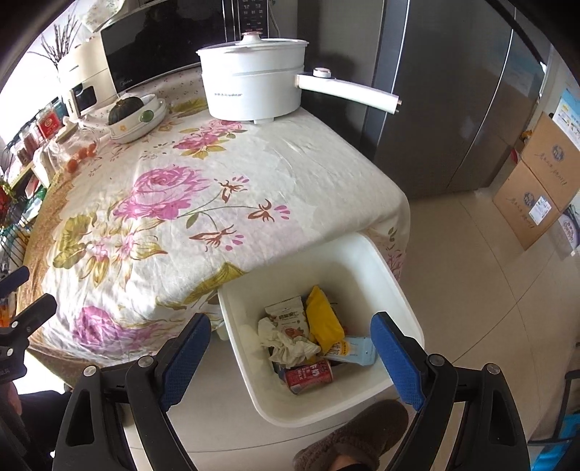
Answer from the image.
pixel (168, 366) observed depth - 66mm.
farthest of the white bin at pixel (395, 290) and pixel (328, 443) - Pixel (328, 443).
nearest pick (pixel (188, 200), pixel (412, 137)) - Pixel (188, 200).
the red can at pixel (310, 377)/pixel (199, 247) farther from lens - The red can at pixel (310, 377).
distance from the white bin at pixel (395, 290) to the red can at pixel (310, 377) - 215mm.
